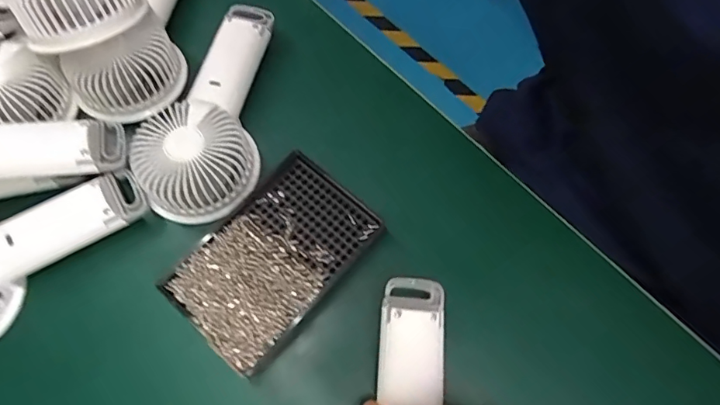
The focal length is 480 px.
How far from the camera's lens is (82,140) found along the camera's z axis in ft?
1.098

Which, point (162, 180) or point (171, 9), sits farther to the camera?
point (171, 9)

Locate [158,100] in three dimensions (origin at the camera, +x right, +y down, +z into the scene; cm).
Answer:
(-16.1, -8.2, 38.5)

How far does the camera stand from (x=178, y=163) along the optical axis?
334mm

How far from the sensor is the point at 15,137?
0.325 meters

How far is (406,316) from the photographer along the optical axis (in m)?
0.304

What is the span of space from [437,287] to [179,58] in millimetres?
277

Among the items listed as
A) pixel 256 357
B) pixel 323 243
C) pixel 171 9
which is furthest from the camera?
pixel 171 9

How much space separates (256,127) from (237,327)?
0.156 m

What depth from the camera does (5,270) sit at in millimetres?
318

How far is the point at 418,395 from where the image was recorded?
0.293 metres

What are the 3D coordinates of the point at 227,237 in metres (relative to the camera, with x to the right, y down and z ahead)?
(-0.092, 0.025, 0.335)

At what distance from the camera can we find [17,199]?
14.01 inches

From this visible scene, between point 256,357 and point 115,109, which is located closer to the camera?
point 256,357

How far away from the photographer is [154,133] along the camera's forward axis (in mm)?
345

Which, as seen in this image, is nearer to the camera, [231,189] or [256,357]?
[256,357]

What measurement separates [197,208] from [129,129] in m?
0.096

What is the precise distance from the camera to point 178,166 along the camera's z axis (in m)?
0.334

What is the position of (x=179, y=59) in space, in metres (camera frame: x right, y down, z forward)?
(-0.149, -0.118, 0.397)

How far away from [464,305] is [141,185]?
9.68 inches

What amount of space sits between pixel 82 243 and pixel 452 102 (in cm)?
155.9

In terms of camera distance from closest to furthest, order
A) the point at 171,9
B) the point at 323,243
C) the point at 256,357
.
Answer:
the point at 256,357, the point at 323,243, the point at 171,9

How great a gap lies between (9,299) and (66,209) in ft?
0.234
